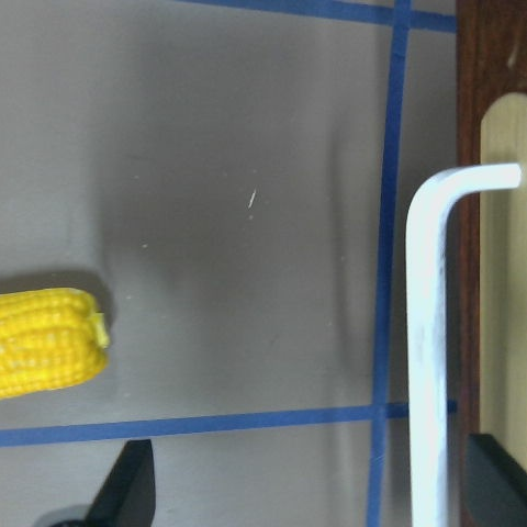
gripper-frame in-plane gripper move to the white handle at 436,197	Right by 3.8 cm / up by 7.8 cm
